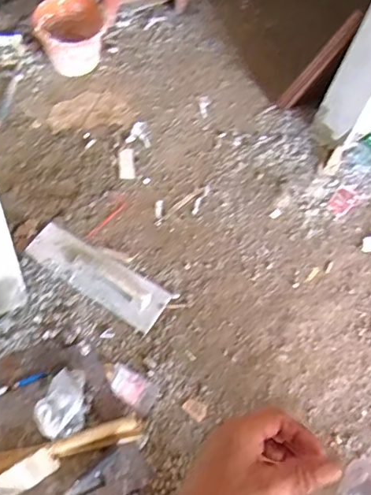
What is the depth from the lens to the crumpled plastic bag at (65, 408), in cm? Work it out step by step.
Edge pixels: (63, 368), (63, 438)
Actual size across the view ≈ 14.5 cm
Size in the image = 438 - 368 = 70 px
Focal length ≈ 520 px
Distance = focal length * actual size / size in the image = 520 * 14.5 / 70 = 107.7 cm
